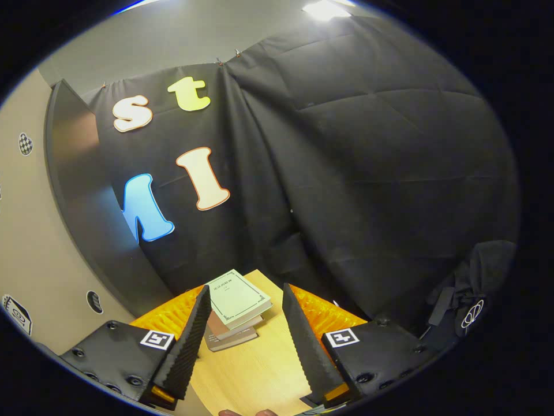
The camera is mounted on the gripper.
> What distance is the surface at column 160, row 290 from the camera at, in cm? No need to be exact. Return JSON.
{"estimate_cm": 42}
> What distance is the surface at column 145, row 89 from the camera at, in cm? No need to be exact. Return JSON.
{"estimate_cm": 54}
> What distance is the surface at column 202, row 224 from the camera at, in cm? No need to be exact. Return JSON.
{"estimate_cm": 72}
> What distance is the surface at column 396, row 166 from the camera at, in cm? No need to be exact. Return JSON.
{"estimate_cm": 50}
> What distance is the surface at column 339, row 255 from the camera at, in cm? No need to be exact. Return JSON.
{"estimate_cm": 73}
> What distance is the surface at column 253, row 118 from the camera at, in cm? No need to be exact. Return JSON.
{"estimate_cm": 76}
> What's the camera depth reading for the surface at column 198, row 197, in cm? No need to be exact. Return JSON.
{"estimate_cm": 71}
